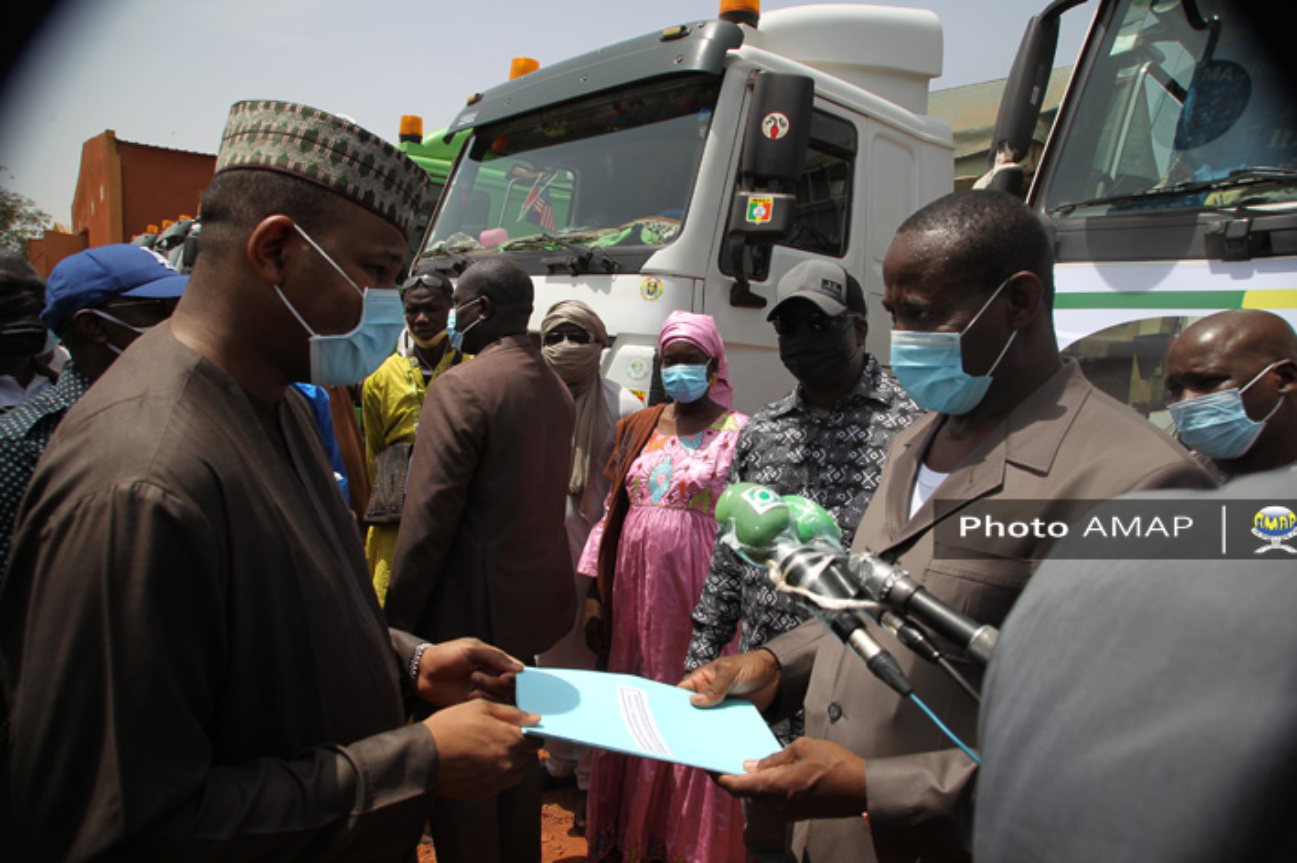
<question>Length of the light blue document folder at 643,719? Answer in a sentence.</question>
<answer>It's 0.31 m long.</answer>
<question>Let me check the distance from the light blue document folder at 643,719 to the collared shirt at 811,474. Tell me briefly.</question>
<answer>Roughly 0.63 m in a straight line.</answer>
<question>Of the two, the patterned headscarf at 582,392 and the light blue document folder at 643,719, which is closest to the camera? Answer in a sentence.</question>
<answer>The light blue document folder is in front.</answer>
